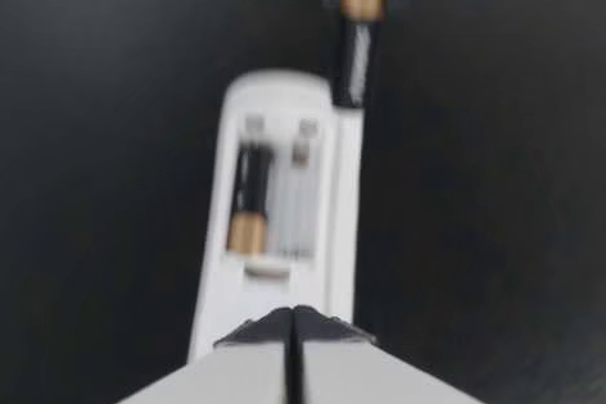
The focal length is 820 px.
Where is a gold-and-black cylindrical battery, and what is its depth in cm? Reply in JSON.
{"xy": [248, 218], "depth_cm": 28.2}
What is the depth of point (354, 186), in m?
0.313
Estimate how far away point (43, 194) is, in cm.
31.2
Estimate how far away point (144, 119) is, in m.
0.327
